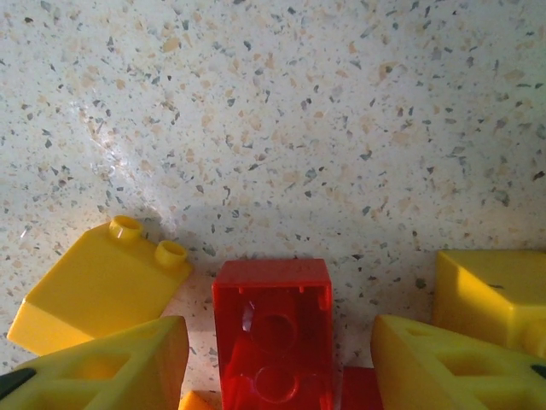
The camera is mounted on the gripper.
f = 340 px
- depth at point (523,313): 7.6 centimeters
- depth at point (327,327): 9.2 centimeters
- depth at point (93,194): 11.0 centimeters
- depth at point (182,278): 10.6 centimeters
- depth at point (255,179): 10.6 centimeters
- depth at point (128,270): 10.0 centimeters
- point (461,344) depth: 7.1 centimeters
